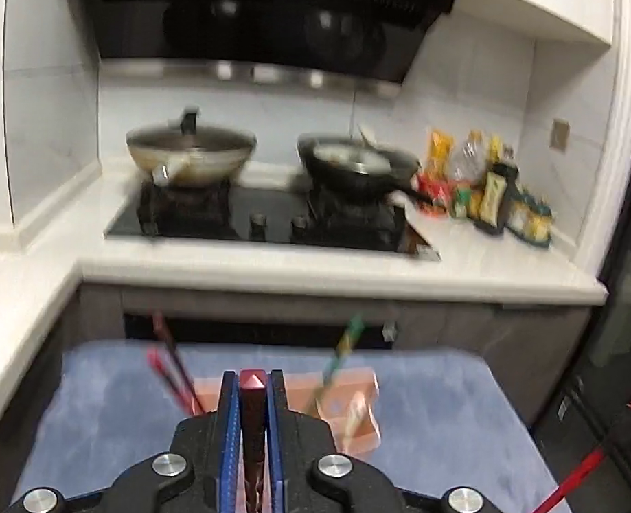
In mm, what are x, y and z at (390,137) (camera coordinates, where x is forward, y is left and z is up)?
(1329, -250, 385)

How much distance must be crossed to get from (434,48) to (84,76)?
3.504 feet

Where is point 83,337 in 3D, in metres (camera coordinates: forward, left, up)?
(0.787, 0.488, -0.172)

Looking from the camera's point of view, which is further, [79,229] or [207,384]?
[79,229]

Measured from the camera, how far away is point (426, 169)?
1368 millimetres

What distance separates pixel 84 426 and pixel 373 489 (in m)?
0.52

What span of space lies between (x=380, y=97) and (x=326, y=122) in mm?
195

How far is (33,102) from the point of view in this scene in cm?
68.9

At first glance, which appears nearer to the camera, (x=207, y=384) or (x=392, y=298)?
(x=207, y=384)

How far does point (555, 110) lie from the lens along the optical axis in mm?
1203

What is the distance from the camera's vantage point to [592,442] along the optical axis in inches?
41.67

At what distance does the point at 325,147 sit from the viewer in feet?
3.70

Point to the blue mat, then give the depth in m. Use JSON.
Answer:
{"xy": [492, 446], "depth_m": 0.534}

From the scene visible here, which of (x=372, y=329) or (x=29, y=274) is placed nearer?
(x=29, y=274)

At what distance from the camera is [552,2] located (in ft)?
2.69

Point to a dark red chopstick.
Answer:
(253, 487)

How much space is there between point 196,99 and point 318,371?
3.005ft

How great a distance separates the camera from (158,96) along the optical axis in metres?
1.15

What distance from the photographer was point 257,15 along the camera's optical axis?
0.96m
